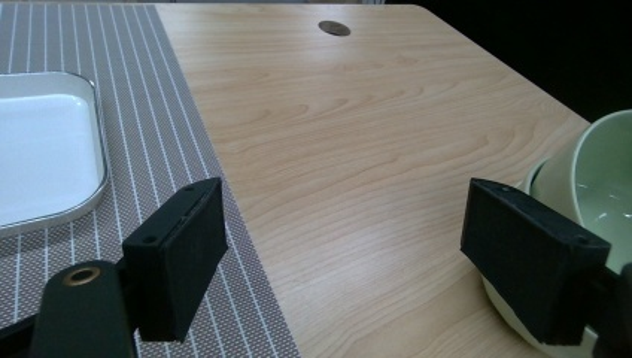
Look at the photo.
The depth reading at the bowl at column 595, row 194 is 20 cm.
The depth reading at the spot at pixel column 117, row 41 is 34 cm.
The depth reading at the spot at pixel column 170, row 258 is 6 cm.
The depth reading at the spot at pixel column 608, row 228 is 20 cm.
